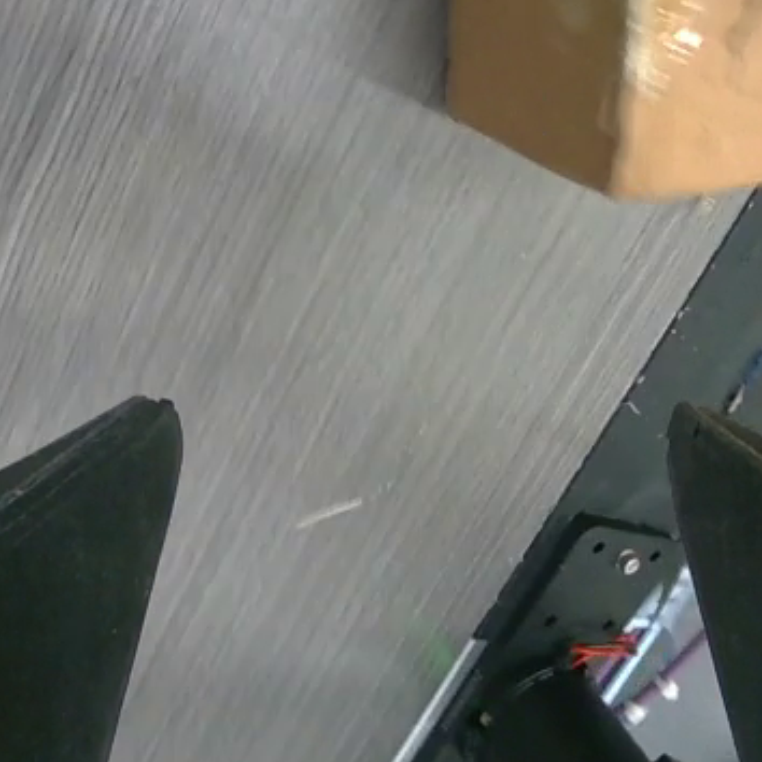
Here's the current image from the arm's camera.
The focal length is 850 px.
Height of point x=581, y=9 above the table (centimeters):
6
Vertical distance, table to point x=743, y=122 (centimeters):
7
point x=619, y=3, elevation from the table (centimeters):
7
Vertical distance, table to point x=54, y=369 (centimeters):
0
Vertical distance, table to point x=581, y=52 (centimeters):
6
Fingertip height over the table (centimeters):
10
